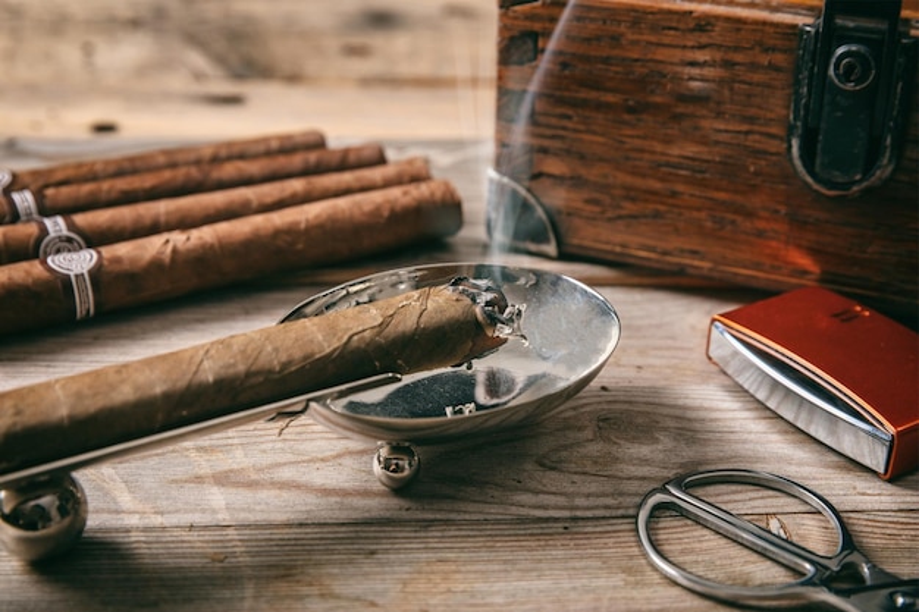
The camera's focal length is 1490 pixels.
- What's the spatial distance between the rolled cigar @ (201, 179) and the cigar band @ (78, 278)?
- 61 mm
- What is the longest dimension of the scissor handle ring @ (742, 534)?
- 44 mm
